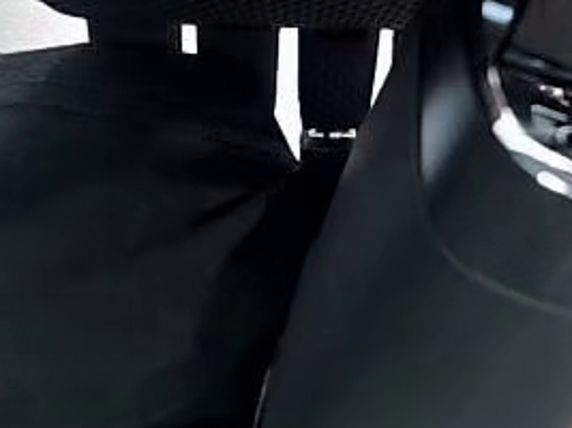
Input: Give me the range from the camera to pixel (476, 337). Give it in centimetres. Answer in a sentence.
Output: The distance between the lens and pixel (476, 337) is 7.0 centimetres.
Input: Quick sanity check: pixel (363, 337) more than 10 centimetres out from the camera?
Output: No
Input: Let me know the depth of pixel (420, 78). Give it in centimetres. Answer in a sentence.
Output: The estimated depth of pixel (420, 78) from the camera is 6.6 centimetres.
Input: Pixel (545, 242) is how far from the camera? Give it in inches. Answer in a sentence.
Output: The distance between the lens and pixel (545, 242) is 2.4 inches.
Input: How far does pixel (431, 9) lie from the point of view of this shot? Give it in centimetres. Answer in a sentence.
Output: From where the picture was taken, pixel (431, 9) is about 6.6 centimetres away.
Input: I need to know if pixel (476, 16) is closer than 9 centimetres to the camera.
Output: Yes
